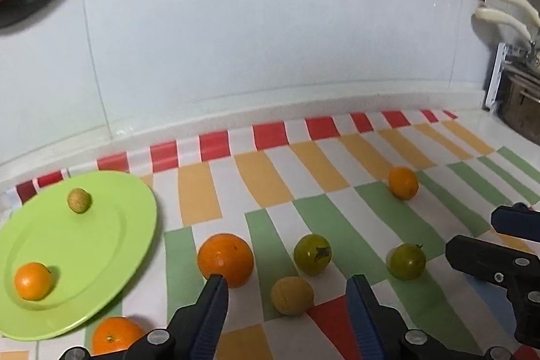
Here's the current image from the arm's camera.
depth check: the green plate vs the small round orange fruit at column 227, row 256, which is farther
Format: JSON
Answer: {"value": "green plate"}
The smaller tan-brown round fruit at column 291, row 292 — how wide is it in reality (cm)? A rough figure will do. Format: JSON
Answer: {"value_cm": 3}
Let me check the distance from the green plate at column 92, row 251 to the smaller tan-brown round fruit at column 291, row 292. In cm, please. A rough figure will do. Format: JSON
Answer: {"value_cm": 18}
